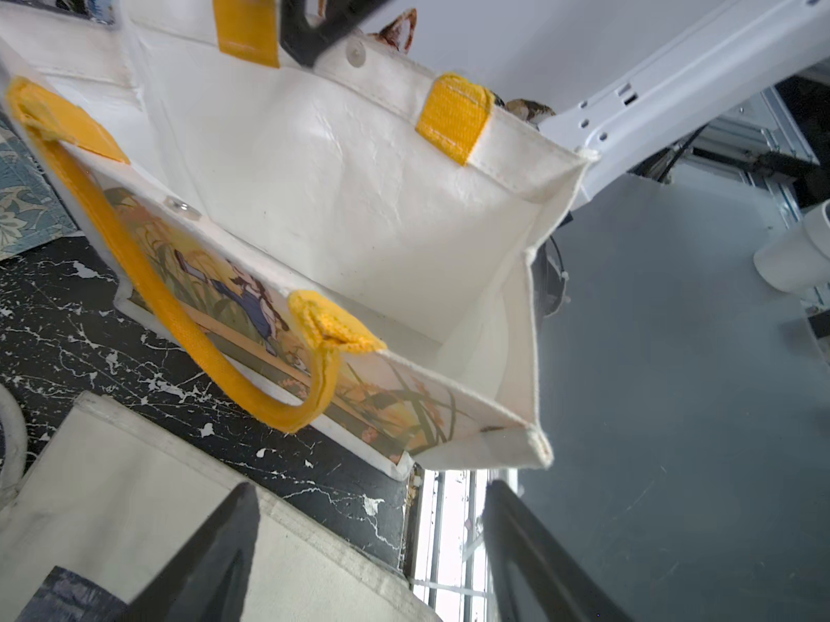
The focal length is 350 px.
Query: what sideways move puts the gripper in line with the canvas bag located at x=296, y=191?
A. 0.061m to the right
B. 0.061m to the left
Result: B
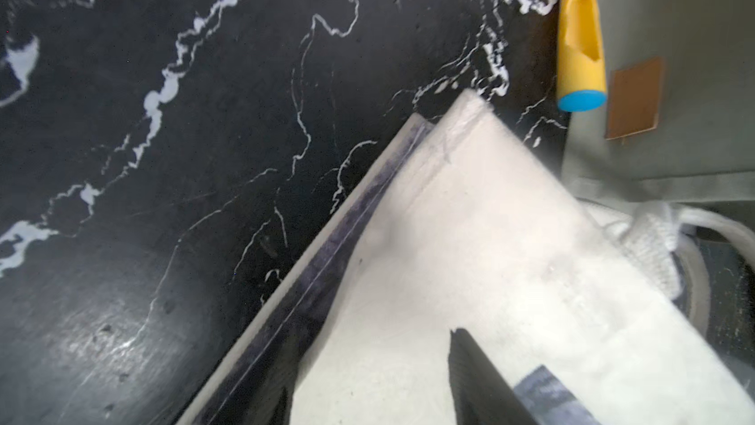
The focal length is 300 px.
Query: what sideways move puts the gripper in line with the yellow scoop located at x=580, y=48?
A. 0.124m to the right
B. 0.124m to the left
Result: A
